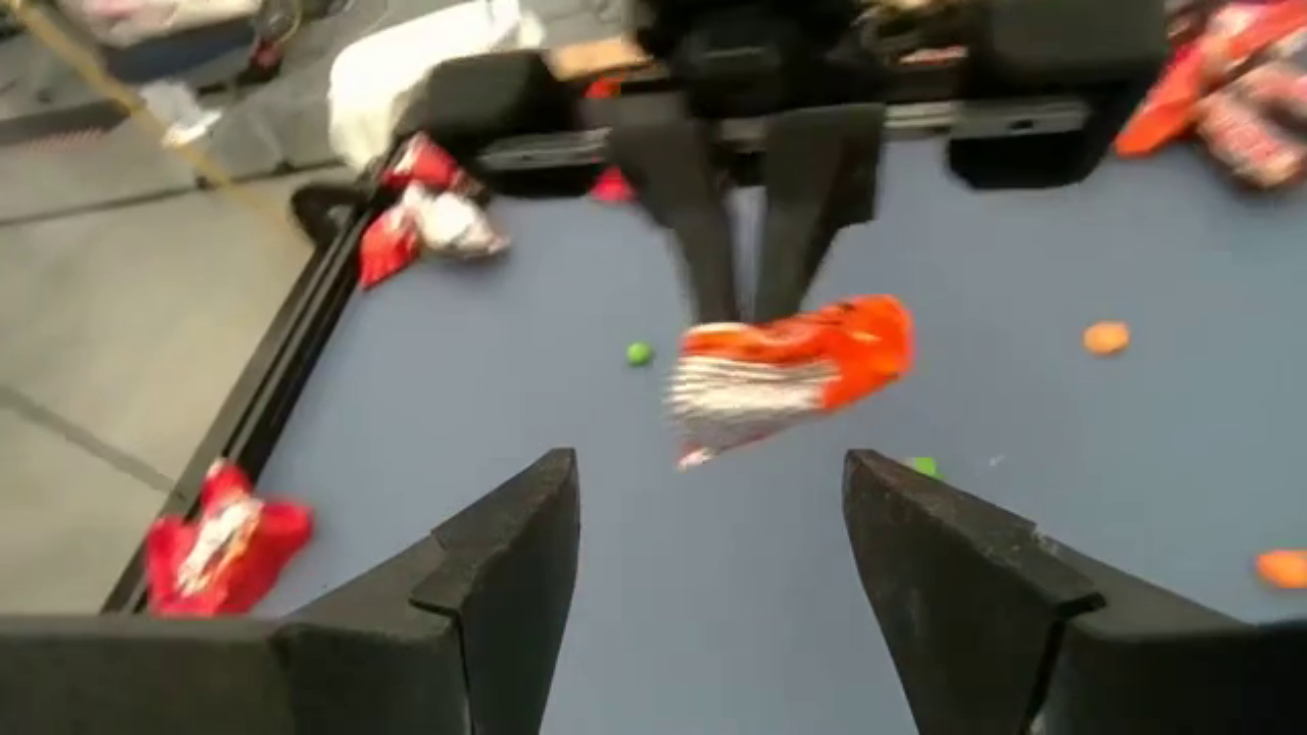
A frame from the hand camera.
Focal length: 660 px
### If a vertical line swept across the image from right to left, which would it hit last: the orange candy wrapper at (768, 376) or the red candy at (215, 558)?
the red candy

### Under the rule 'ignore the red candy at (215, 558) unless it is the farther of it and the orange candy wrapper from the lens', is the red candy at (215, 558) ignored?
no

### Suppose a toss meant for the red candy at (215, 558) hit the orange candy wrapper instead. Did it go wide to the left or right of the target, as seen by the camera?
right

### If the image is revealed gradually from the bottom up, which of the red candy at (215, 558) or the orange candy wrapper appears first?
the red candy

### After mirroring the image top-to-bottom, which would appear higher, the red candy at (215, 558) or the orange candy wrapper?
the red candy

### Which fits the blank to make this false, farther from or closer to: 'the orange candy wrapper is ___ the camera than the red candy at (215, 558)'?
farther from

